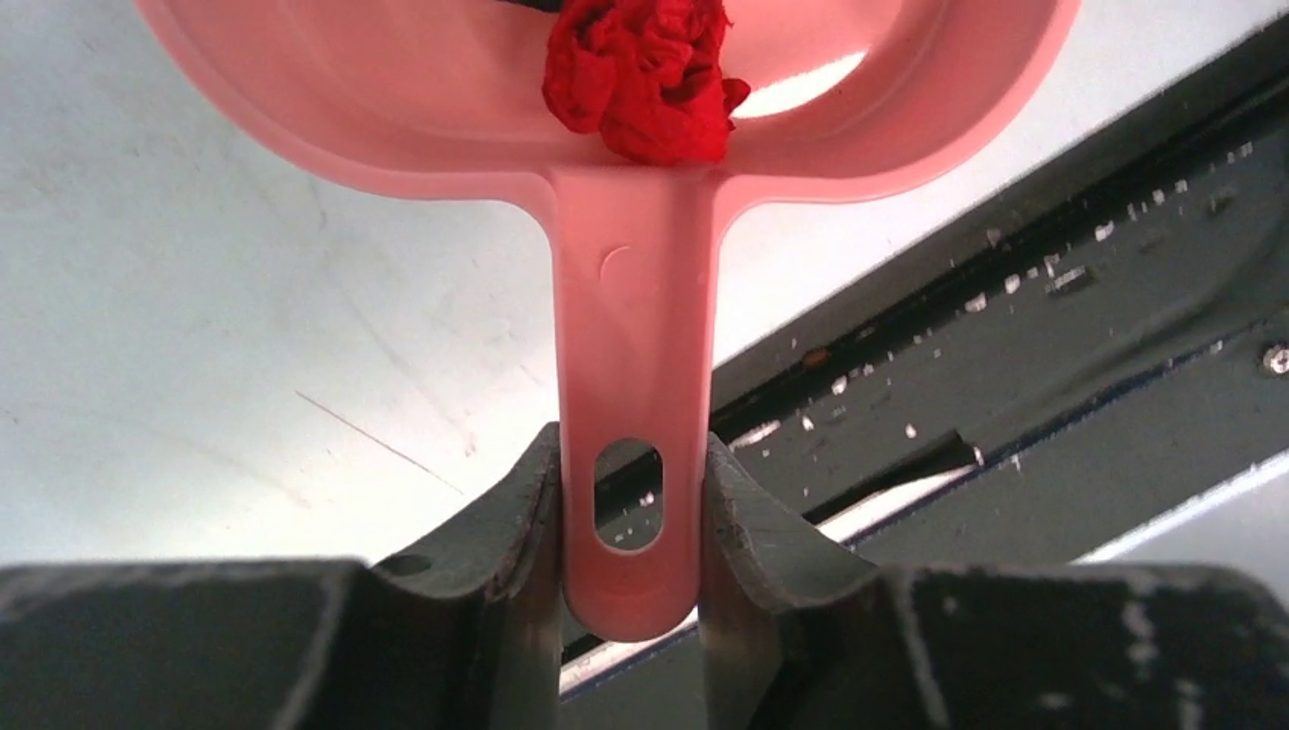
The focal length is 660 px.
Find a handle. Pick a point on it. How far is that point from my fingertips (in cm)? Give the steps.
Where the fingertips would meet: pixel (641, 445), depth ~ 14.9 cm
Handle: pixel (633, 242), depth ~ 10.3 cm
Forward = object depth - fingertip depth = 10.3 - 14.9 = -4.6 cm
Right of the fingertips ~ -0.1 cm
Down from the fingertips ~ -3.7 cm
Straight-line distance = sqrt(forward**2 + right**2 + down**2) = sqrt((-4.6)**2 + (-0.1)**2 + (-3.7)**2) = 5.9 cm
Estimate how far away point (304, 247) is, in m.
0.207
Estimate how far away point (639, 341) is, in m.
0.109
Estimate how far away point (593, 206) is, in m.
0.100
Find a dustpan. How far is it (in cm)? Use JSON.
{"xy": [382, 90], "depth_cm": 11.5}
